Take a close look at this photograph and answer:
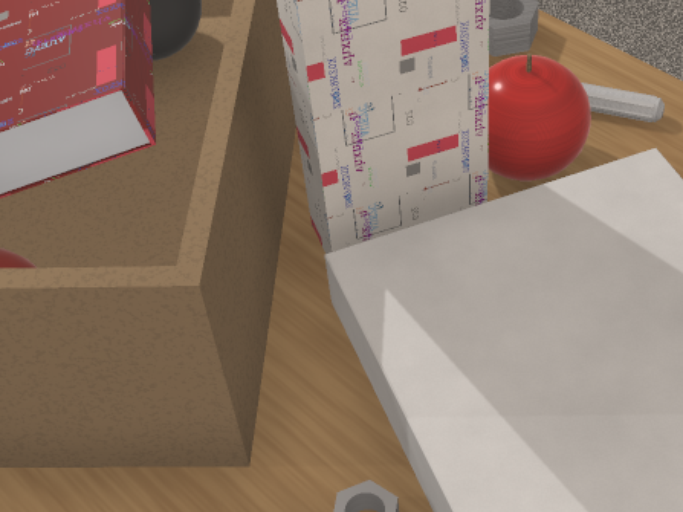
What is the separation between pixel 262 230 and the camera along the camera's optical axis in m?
0.541

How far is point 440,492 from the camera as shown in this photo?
0.445 meters

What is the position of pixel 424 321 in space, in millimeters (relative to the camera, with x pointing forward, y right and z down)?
(500, 37, 29)

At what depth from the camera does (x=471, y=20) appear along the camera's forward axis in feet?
1.615

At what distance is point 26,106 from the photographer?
20.17 inches

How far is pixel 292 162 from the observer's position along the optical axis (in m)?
0.636

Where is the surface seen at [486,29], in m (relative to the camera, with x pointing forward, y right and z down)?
(0.499, 0.064, -0.100)

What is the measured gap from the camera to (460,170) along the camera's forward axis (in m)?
0.553

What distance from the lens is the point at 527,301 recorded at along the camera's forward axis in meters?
0.503

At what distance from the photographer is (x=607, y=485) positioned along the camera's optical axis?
434mm

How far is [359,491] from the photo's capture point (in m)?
0.468

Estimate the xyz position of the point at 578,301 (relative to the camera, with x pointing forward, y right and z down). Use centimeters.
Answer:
(50.0, 10.6, 2.0)
